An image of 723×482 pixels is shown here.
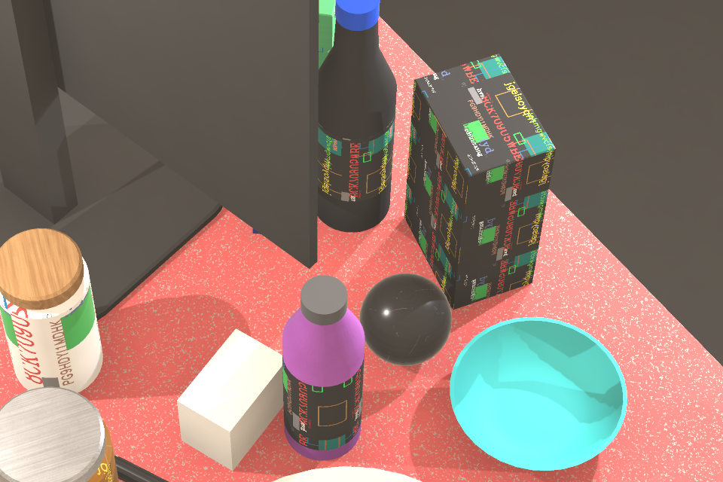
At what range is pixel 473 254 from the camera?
1.326 m

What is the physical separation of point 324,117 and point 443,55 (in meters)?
1.417

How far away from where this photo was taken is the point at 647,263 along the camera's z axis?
250.9cm

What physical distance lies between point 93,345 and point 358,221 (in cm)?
23.2

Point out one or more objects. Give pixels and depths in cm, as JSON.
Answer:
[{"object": "bottle", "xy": [355, 122], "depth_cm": 130.7}, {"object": "bowl", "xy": [538, 394], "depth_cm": 133.4}]

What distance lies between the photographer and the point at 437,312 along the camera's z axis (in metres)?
1.309

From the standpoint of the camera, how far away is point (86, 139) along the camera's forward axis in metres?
1.450

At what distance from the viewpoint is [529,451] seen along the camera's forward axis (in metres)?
1.305

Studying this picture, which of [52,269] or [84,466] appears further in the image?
[52,269]

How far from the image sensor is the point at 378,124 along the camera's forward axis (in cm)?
131.7

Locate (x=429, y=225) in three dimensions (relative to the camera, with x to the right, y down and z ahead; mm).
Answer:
(50, -11, 1366)

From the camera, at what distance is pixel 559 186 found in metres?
2.581

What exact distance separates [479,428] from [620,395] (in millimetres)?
102

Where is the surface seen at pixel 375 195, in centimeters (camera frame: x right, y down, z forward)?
(1.0, -3.4, 138.7)

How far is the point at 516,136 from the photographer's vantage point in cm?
126.3

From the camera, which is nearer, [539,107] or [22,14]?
[22,14]

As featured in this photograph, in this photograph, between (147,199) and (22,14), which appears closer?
(22,14)

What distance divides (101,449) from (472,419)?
0.974 ft
